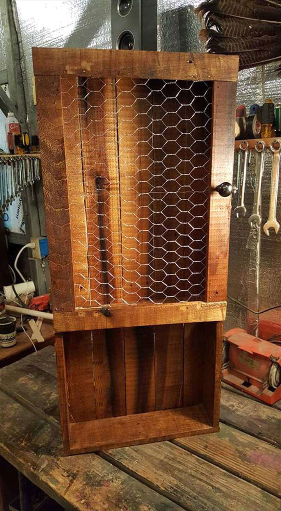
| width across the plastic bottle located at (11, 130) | 5.5 centimetres |
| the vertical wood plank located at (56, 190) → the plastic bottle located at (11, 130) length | 106.9 centimetres |
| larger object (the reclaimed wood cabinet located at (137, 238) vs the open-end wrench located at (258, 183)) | The reclaimed wood cabinet |
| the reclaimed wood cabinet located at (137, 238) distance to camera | 87.1 centimetres |
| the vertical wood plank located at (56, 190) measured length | 40.6 centimetres |
